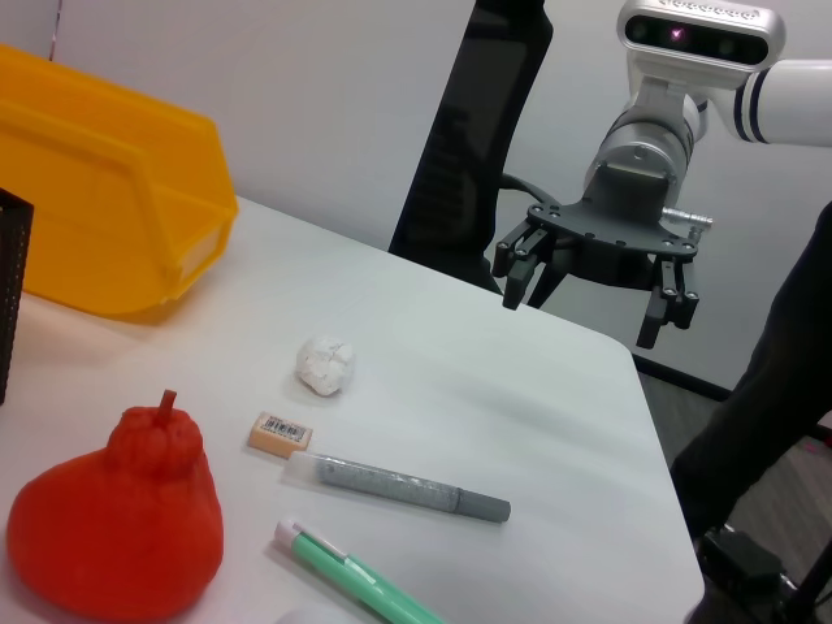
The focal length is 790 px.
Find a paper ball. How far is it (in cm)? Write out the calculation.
Location: (323, 365)
Edge pixels: (298, 352), (350, 378)
Size in pixels = √((350 - 298)² + (378 - 352)²) = 58 px
Physical size ≈ 3.9 cm
Depth = focal length × physical size / size in pixels = 790 × 3.9 / 58 = 53.1 cm
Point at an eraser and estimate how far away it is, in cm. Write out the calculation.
Location: (280, 433)
Edge pixels: (251, 427), (307, 446)
Size in pixels = √((307 - 251)² + (446 - 427)²) = 59 px
Physical size ≈ 3.3 cm
Depth = focal length × physical size / size in pixels = 790 × 3.3 / 59 = 44.2 cm
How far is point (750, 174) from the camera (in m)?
2.630
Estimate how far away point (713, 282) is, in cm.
278.3
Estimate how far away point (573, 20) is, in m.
2.477
